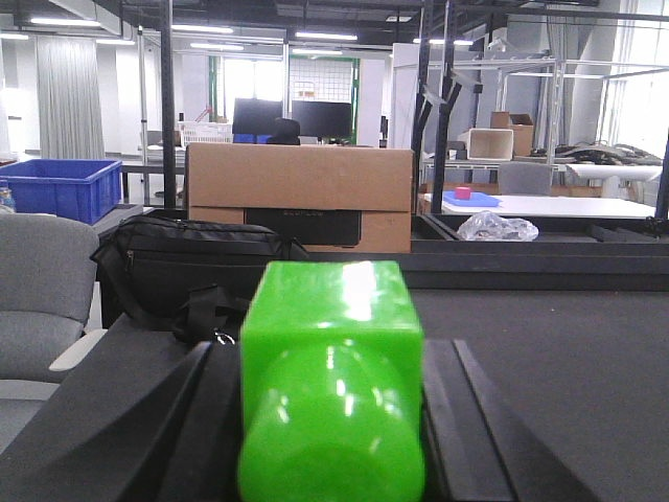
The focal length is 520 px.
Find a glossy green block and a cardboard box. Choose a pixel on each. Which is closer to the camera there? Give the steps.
Glossy green block: at (332, 303), depth ≈ 9.2 cm
Cardboard box: at (298, 194), depth ≈ 104.0 cm
Compare the depths: 9.2 < 104.0
Answer: glossy green block
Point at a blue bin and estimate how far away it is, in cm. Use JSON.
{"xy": [63, 186], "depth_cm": 151.6}
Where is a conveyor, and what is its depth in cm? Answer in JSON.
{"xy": [564, 356], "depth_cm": 79.2}
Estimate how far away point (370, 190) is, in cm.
105.0
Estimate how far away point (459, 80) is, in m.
1.835
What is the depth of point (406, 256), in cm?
105.8
